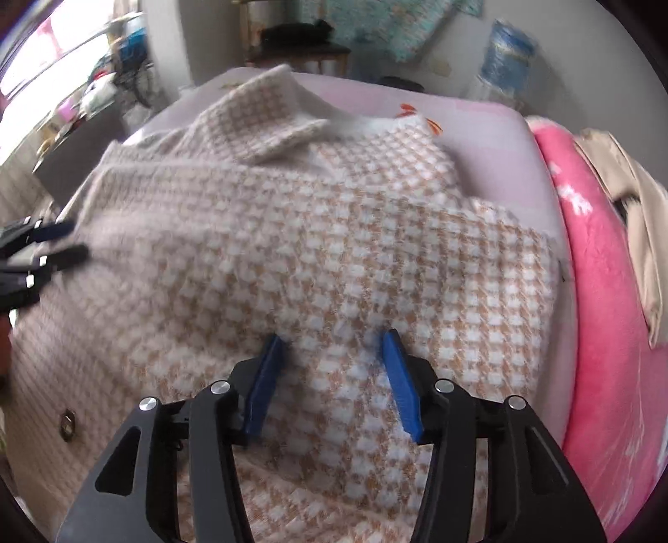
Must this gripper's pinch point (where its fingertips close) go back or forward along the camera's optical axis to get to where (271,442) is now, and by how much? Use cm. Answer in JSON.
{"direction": "back", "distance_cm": 3.4}

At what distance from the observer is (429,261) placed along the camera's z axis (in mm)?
129

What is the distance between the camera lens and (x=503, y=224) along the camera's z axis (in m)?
0.139

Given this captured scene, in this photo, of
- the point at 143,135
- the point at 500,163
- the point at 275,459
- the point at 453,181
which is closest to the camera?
the point at 275,459

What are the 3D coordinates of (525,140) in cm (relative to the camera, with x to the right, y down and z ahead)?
(25.3, -17.7, 22.6)

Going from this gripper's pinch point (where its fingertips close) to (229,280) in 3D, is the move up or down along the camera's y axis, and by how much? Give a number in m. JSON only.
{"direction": "up", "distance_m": 0.035}

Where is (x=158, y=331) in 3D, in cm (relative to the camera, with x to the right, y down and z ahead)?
(-9.4, 3.0, 11.5)

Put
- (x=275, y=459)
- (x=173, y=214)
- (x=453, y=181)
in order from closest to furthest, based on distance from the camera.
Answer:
(x=275, y=459) < (x=173, y=214) < (x=453, y=181)

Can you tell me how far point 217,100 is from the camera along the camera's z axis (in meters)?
0.299

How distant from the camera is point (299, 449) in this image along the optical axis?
94mm

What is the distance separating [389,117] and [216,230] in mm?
263

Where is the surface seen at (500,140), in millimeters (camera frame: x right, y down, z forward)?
(206, -164, 229)

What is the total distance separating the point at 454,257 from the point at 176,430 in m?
0.151

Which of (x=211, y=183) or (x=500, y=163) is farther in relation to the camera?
(x=500, y=163)

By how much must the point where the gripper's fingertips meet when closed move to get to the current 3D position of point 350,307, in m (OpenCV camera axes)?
(0.008, -0.022, -0.009)

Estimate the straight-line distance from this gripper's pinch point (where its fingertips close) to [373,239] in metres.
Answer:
0.061

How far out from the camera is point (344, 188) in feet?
0.501

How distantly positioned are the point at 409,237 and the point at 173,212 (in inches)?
5.95

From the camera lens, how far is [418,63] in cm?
104.1

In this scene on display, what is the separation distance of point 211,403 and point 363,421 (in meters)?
0.066

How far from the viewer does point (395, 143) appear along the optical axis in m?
0.197

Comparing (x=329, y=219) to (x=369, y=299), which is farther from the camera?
(x=329, y=219)

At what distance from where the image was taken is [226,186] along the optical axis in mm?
156

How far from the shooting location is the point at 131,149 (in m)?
0.208

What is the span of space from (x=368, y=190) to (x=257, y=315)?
0.099 meters

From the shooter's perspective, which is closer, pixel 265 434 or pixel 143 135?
pixel 265 434

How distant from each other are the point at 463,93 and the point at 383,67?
0.505m
